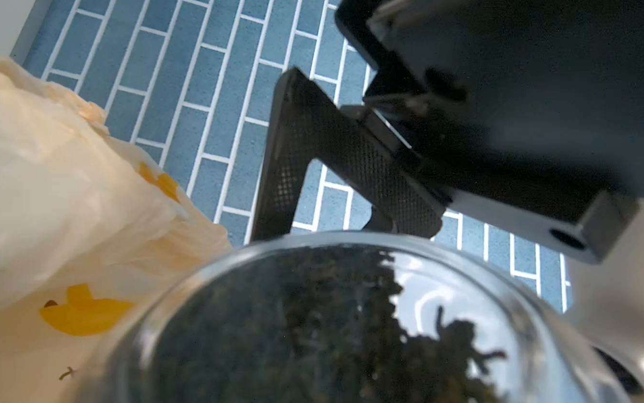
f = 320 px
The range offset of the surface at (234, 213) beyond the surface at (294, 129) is 34.4 cm.
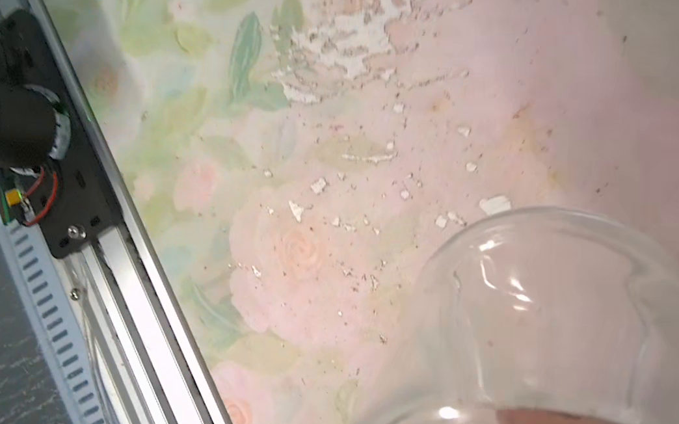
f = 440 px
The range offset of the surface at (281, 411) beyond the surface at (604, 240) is 4.9 cm.
